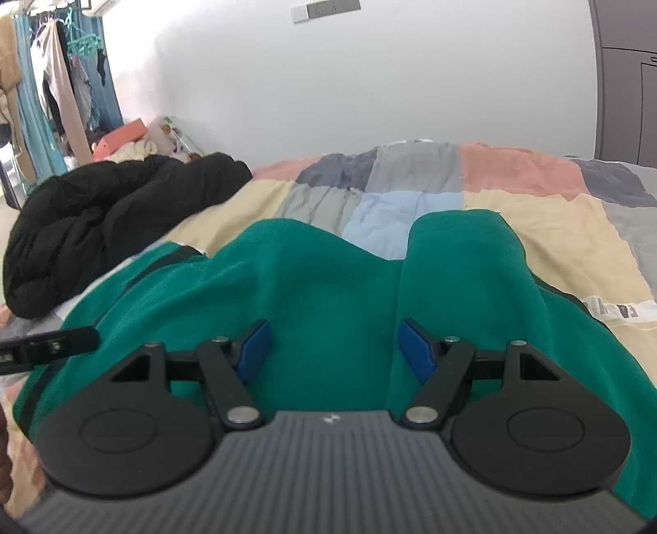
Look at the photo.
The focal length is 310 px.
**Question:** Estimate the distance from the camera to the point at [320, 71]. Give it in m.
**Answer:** 1.4 m.

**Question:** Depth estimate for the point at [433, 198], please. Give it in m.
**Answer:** 0.5 m.

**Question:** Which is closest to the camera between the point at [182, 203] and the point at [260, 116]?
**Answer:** The point at [182, 203].

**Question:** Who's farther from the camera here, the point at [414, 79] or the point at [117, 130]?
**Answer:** The point at [117, 130].

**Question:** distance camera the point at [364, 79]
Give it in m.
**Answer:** 1.4 m.

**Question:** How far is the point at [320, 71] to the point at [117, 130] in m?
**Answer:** 1.4 m.

